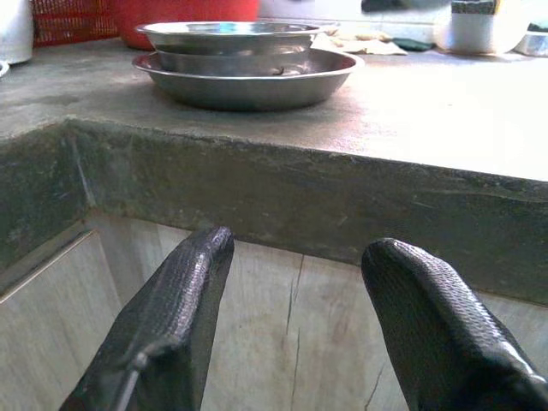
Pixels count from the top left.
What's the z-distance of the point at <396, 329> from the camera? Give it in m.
0.082 metres
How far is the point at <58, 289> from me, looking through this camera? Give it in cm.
25.5 centimetres
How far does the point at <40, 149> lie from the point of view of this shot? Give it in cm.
22.0 centimetres
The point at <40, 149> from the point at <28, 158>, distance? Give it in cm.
1.0 centimetres
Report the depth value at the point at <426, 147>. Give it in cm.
20.3 centimetres
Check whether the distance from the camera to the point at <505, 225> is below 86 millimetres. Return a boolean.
false
